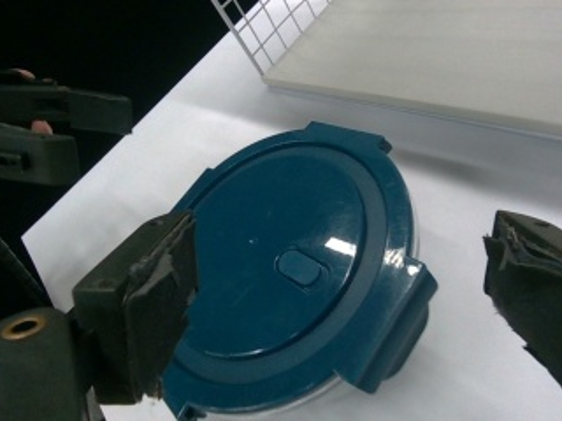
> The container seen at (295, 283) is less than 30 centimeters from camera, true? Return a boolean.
true
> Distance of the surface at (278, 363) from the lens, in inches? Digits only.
5.6
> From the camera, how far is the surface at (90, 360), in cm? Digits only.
6.8
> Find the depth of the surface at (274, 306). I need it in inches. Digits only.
6.2
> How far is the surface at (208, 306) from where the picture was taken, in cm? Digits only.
17.6
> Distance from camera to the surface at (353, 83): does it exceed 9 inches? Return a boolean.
true
